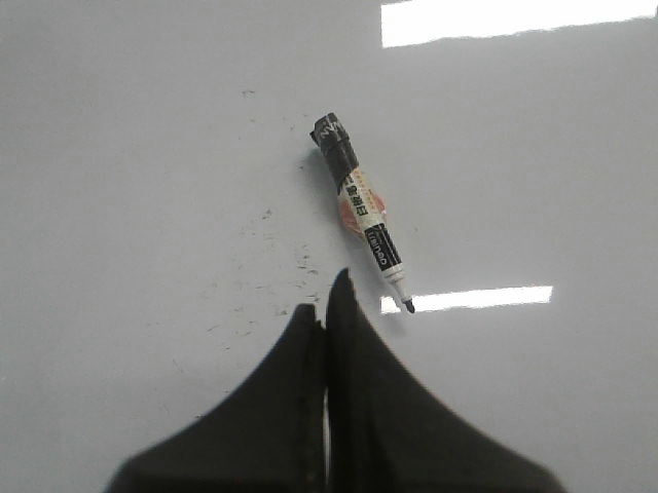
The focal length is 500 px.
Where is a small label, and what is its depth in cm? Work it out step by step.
Position in the image: (385, 252)
Edge pixels: (373, 227), (391, 266)
Size in pixels = √((391 - 373)² + (266 - 227)²) = 43 px
Real size ≈ 2.7 cm
Distance = focal length · real size / size in pixels = 500 · 2.7 / 43 = 31.4 cm
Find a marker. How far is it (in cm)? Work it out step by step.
Position in the image: (362, 205)
Edge pixels: (316, 122), (413, 310)
Size in pixels = √((413 - 316)² + (310 - 122)²) = 212 px
Real size ≈ 13.6 cm
Distance = focal length · real size / size in pixels = 500 · 13.6 / 212 = 32.1 cm
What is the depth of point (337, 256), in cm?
33.9
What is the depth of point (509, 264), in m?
0.33
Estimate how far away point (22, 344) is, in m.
0.33
